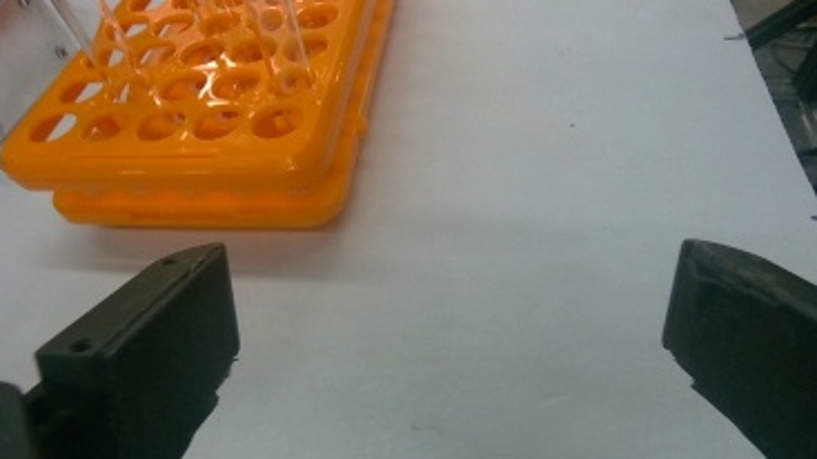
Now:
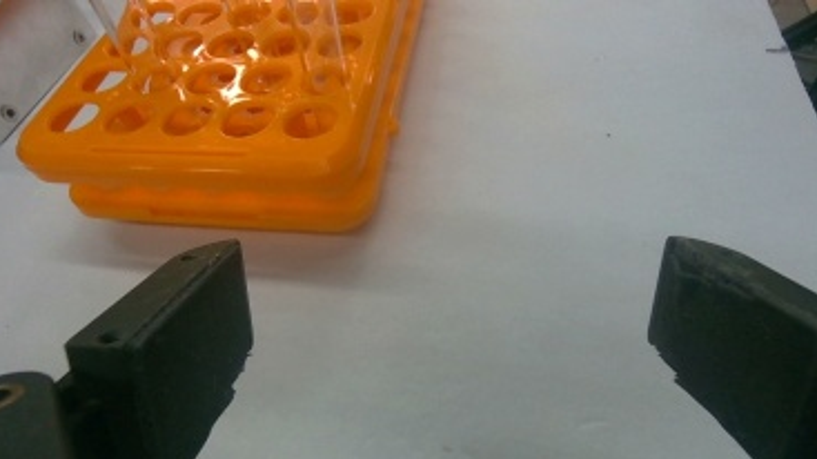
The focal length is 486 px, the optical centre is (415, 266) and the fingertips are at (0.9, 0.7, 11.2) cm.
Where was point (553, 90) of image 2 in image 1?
[519, 85]
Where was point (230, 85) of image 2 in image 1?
[203, 91]
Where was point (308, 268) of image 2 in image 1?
[282, 264]
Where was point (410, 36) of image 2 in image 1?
[379, 38]
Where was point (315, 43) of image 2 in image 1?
[281, 48]
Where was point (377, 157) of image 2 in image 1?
[346, 154]
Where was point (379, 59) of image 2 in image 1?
[345, 60]
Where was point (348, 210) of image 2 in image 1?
[317, 206]
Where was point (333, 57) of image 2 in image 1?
[299, 61]
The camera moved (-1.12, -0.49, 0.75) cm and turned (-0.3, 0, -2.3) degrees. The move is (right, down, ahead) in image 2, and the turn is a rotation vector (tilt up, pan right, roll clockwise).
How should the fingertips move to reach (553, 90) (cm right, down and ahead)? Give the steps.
In image 1: (519, 85)
Lens distortion: small
With the camera's turn undone = (519, 85) rotated by (0.3, 0, 2.3) degrees = (526, 86)
Shift in x = 526 − 553 = -27 px
Pixels from centre = 526 − 415 = 111 px
Depth = (focal length × move right − pixels from centre × move ahead) ÷ shift = (486 × (-1.12) − 111 × 0.75) ÷ (-27) = (-544.32 − 83.25) ÷ (-27) = -627.57 ÷ (-27) = 23.2 cm
Right of the camera = (x − centre x) × depth ÷ focal length = (553 − 415) × 23.2 ÷ 486 = 6.6 cm
Down from the camera = (y − centre y) × depth ÷ focal length = (90 − 266) × 23.2 ÷ 486 = -8.4 cm
Offset = (right, down, depth) − fingertips = (6.6, -8.4, 23.2) − (0.9, 0.7, 11.2) = (5.7, -9.1, 12.0) cm
Between the fingers? no
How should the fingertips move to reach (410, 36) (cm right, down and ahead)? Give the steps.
In image 1: (379, 38)
Lens distortion: small
With the camera's turn undone = (379, 38) rotated by (0.3, 0, 2.3) degrees = (388, 34)
Shift in x = 388 − 410 = -22 px
Pixels from centre = 388 − 415 = -27 px
Depth = (focal length × move right − pixels from centre × move ahead) ÷ shift = (486 × (-1.12) − (-27) × 0.75) ÷ (-22) = (-544.32 − (-20.25)) ÷ (-22) = -524.07 ÷ (-22) = 23.8 cm
Right of the camera = (x − centre x) × depth ÷ focal length = (410 − 415) × 23.8 ÷ 486 = -0.2 cm
Down from the camera = (y − centre y) × depth ÷ focal length = (36 − 266) × 23.8 ÷ 486 = -11.3 cm
Offset = (right, down, depth) − fingertips = (-0.2, -11.3, 23.8) − (0.9, 0.7, 11.2) = (-1.1, -12.0, 12.6) cm
Between the fingers? no
